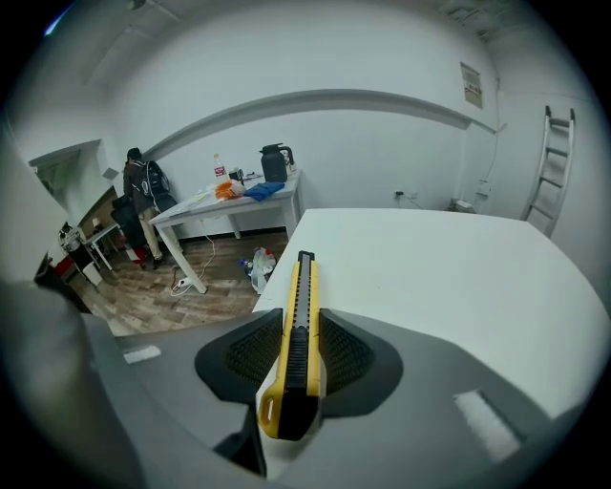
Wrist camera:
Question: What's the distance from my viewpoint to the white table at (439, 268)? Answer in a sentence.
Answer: Its depth is about 16.2 centimetres.

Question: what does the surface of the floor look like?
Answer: it has a brown wood-plank pattern with visible grain.

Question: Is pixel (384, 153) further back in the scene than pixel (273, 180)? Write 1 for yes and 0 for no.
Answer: 1

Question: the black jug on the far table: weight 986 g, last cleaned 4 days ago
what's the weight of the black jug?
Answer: 986 g

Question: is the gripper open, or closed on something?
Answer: closed on a yellow and black cutter

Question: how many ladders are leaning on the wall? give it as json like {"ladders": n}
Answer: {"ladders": 1}

